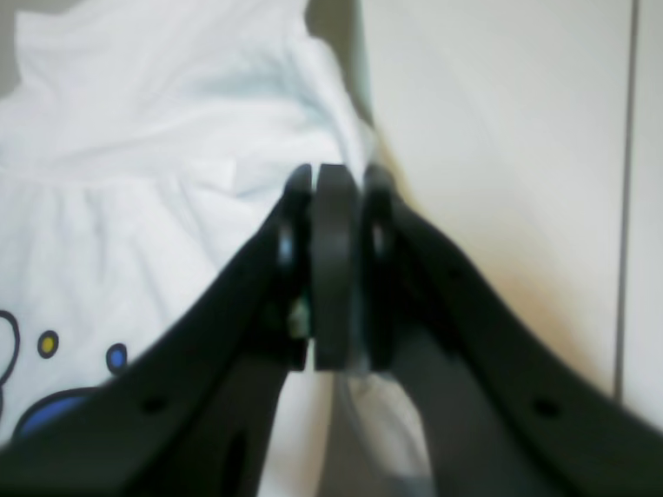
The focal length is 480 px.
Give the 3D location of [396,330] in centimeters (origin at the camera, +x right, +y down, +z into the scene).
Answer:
(1.3, 1.6, 9.4)

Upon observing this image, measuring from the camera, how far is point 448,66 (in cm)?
15.2

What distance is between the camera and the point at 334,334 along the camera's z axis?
93mm

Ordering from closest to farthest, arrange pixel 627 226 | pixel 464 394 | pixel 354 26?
pixel 464 394
pixel 627 226
pixel 354 26

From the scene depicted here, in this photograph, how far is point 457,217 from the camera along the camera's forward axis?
0.140m

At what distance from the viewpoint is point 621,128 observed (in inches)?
5.04

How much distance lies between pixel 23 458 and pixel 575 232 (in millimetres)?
127

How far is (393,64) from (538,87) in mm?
48

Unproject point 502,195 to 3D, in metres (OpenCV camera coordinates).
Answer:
(0.050, -0.016, 0.137)

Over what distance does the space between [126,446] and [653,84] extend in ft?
0.490

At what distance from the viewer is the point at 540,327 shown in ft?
0.411

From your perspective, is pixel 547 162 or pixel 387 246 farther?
pixel 547 162

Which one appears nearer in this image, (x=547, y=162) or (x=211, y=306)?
(x=211, y=306)

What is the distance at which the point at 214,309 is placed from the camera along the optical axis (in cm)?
7.7

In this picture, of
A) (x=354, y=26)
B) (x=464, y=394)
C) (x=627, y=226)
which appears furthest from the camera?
(x=354, y=26)

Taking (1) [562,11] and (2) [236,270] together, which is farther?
(1) [562,11]

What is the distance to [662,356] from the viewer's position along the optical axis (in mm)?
113

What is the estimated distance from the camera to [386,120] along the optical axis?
0.156 meters

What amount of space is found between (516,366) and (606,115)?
100 mm

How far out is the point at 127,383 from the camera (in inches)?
2.50

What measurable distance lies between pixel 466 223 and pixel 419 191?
0.059 feet

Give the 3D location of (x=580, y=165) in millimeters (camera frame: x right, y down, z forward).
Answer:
(70, -23, 130)

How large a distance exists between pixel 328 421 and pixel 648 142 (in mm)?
119
